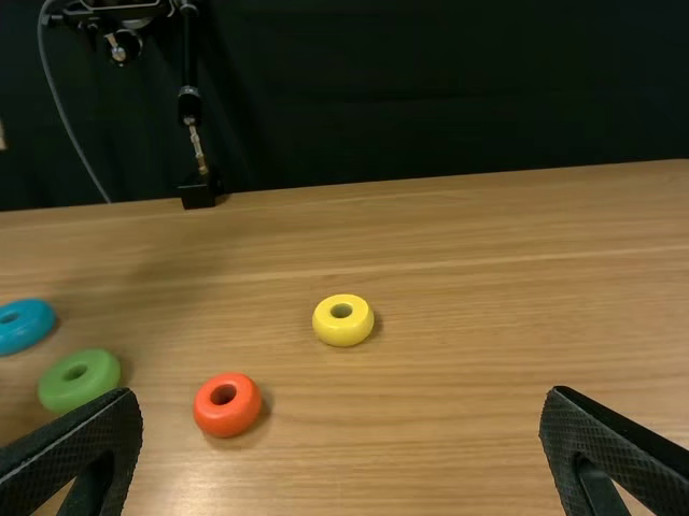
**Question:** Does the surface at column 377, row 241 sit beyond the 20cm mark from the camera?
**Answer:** yes

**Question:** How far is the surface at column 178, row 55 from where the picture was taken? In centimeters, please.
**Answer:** 61.8cm

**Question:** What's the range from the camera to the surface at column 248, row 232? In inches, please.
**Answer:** 20.1in

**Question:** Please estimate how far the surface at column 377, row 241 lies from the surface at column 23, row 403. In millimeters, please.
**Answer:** 344mm

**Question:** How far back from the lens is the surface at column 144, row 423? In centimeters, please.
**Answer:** 28.4cm

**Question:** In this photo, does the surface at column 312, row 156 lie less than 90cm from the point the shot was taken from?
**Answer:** yes

